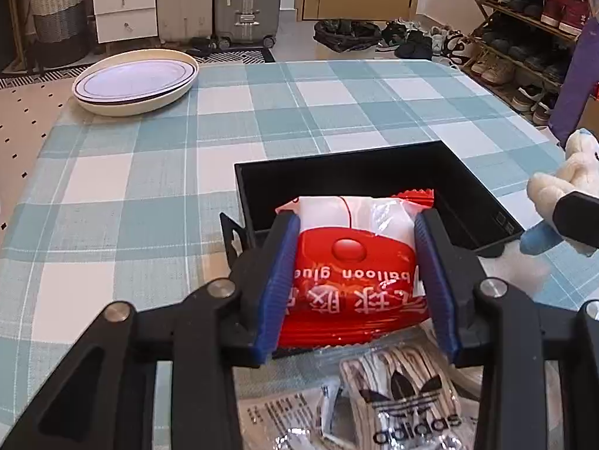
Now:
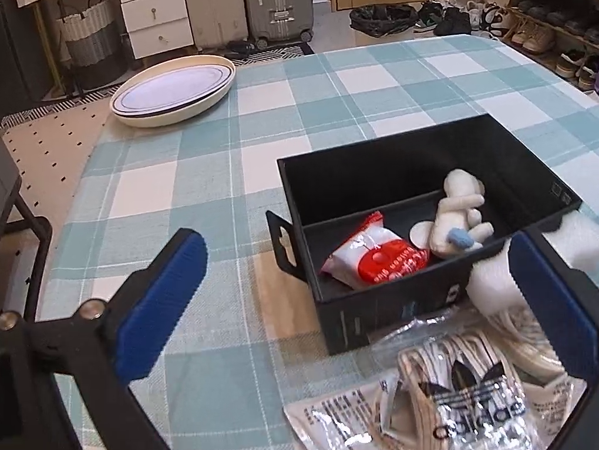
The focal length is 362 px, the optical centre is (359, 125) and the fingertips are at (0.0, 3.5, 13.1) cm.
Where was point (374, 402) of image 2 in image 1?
[315, 406]
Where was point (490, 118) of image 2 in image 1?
[442, 145]
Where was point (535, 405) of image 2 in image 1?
[471, 419]
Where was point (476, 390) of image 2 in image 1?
[414, 400]
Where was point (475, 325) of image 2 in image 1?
[414, 340]
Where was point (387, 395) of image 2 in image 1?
[328, 400]
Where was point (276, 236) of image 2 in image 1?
[229, 239]
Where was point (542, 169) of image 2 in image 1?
[488, 198]
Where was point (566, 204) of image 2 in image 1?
[509, 233]
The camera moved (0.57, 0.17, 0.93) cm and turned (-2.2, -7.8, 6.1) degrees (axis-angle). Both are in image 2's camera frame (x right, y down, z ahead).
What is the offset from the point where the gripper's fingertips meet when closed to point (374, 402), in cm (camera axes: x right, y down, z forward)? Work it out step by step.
In image 1: (315, 406)
Lens distortion: too large to triangulate
Depth by eye ≈ 15.3 cm
Right of the camera ≈ 0.8 cm
Down from the camera ≈ 14.9 cm
From the fingertips = (right, down, depth) - fingertips = (0.8, 14.9, 15.3) - (0.0, 3.5, 13.1) = (0.8, 11.4, 2.2) cm
If I closed now, would that point be between the fingertips? no
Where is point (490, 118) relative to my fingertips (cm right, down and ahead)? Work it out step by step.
In image 1: (442, 145)
Lens distortion: small
Without the rotation = (442, 145) rotated by (2.2, 7.8, -6.1) degrees = (497, 120)
Shift in x = 497 - 490 = 7 px, too small to triangulate
Depth by eye ≈ 28.7 cm
Right of the camera ≈ 10.9 cm
Down from the camera ≈ -0.6 cm
From the fingertips = (right, down, depth) - fingertips = (10.9, -0.6, 28.7) - (0.0, 3.5, 13.1) = (10.9, -4.1, 15.6) cm
If I closed now, would that point be between the fingertips? no
